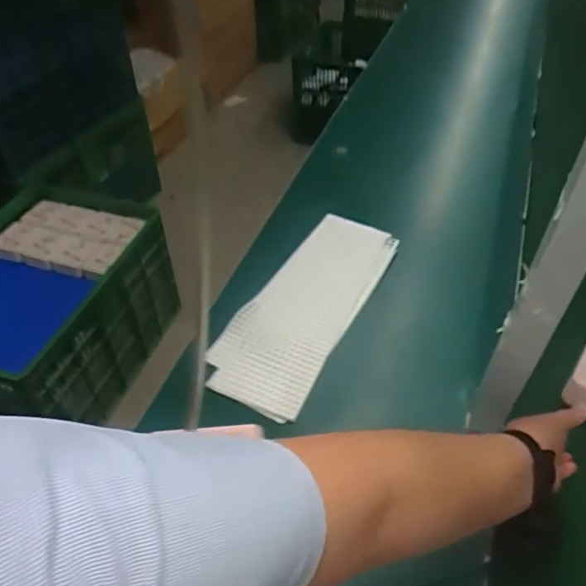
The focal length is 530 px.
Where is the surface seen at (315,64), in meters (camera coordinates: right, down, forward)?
(0.082, -0.816, 1.946)

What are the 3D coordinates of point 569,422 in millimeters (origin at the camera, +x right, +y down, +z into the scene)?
(286, 135, 540)

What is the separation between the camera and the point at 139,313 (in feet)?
5.167

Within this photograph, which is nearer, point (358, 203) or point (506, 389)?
point (506, 389)

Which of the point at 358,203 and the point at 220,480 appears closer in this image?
the point at 220,480

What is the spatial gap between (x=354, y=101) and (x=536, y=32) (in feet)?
1.969

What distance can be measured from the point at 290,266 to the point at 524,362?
42.1cm

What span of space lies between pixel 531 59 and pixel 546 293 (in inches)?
42.20

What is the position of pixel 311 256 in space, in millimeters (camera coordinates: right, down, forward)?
(30, -59, 870)

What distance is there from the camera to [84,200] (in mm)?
1533

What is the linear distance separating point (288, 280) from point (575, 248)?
47.2 centimetres

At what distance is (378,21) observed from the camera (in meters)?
2.102

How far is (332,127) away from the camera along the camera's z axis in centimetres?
108.9

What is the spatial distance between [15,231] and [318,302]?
3.738ft

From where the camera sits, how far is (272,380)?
2.378 ft

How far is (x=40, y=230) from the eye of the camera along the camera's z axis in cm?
156.2

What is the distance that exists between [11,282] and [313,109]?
4.489ft

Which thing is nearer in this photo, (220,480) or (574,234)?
(220,480)

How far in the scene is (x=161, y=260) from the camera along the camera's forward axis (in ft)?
5.244

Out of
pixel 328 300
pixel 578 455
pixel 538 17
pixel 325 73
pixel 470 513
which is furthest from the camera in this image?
pixel 325 73

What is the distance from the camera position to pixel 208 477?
0.854 feet

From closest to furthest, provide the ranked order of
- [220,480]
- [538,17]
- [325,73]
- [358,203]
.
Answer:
[220,480] → [358,203] → [538,17] → [325,73]

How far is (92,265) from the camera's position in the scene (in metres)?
1.424
